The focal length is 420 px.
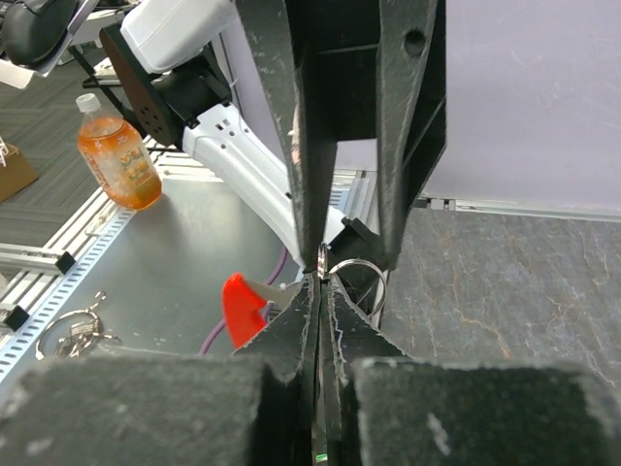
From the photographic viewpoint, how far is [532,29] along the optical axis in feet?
1.735

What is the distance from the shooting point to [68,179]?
90.07 inches

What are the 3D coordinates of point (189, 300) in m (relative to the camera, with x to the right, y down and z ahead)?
(-0.170, 0.096, 0.600)

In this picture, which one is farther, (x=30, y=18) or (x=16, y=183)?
(x=16, y=183)

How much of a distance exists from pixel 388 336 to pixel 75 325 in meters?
0.430

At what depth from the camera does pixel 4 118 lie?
9.690 ft

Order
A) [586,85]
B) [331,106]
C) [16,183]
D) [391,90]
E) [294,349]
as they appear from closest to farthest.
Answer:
[294,349], [391,90], [331,106], [586,85], [16,183]

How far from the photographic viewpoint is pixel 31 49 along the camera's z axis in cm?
41.7

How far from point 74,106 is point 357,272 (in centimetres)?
314.7

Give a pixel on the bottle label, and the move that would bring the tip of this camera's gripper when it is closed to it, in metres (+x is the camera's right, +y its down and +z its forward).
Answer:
(128, 165), offset (-0.302, -0.128, 0.548)

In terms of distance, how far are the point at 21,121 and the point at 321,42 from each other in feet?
11.170

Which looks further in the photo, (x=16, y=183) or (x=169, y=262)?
(x=16, y=183)

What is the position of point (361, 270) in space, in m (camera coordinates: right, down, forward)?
(0.054, 0.039, 0.439)

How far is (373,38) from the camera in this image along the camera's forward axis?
0.169 meters

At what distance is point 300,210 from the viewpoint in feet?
0.522

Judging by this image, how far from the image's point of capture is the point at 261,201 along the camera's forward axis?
44.9 cm

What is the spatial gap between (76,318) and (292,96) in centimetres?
57.5

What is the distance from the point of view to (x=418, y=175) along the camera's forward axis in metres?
0.187
